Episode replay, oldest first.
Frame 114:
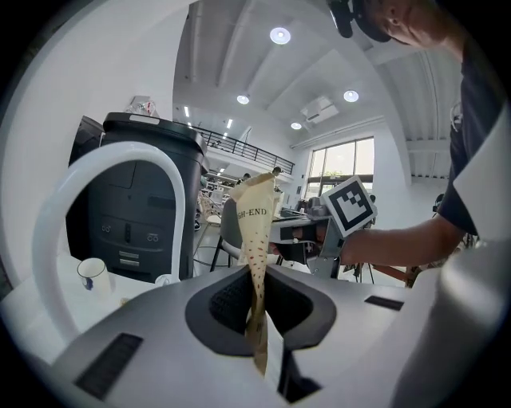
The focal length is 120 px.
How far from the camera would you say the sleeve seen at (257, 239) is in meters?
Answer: 0.10 m
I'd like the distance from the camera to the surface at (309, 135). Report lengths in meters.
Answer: 5.20 m
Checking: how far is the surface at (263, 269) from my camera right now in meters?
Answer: 0.09 m
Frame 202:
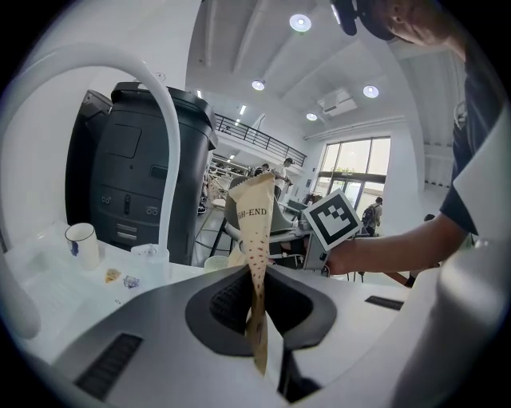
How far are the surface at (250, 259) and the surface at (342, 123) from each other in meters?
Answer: 6.16 m
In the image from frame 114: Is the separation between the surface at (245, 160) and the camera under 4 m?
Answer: No
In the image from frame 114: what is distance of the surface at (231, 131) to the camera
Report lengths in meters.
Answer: 5.34 m
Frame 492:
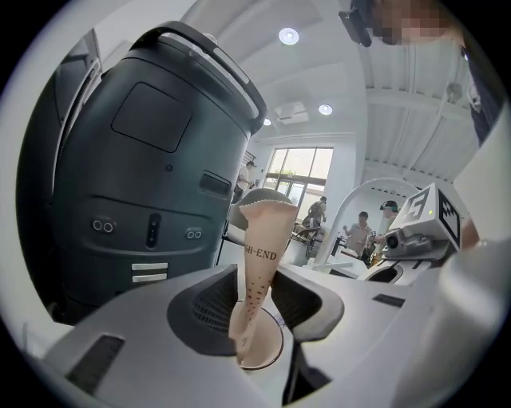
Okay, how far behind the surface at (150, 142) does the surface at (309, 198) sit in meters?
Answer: 4.68 m
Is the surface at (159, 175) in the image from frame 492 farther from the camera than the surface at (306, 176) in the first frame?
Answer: No
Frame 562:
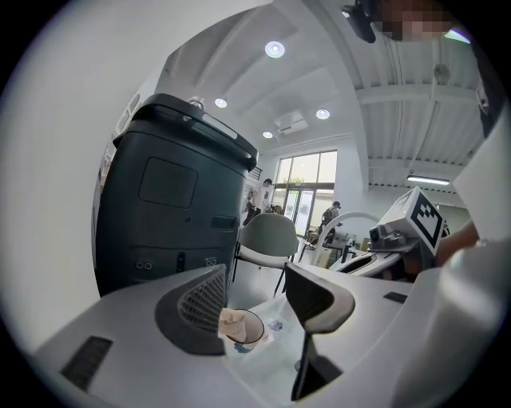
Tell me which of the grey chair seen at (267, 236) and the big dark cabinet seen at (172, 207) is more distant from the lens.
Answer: The grey chair
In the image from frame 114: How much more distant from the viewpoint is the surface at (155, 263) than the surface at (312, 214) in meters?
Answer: 0.24 m
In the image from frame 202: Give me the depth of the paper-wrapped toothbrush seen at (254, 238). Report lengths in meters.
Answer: 0.10 m
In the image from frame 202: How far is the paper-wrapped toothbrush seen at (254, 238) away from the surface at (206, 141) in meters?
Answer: 0.55 m
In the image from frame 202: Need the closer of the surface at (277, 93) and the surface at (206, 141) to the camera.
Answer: The surface at (206, 141)
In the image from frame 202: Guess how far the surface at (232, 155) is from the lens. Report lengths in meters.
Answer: 5.45 m
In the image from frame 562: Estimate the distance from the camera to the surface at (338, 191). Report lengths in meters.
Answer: 3.93 m
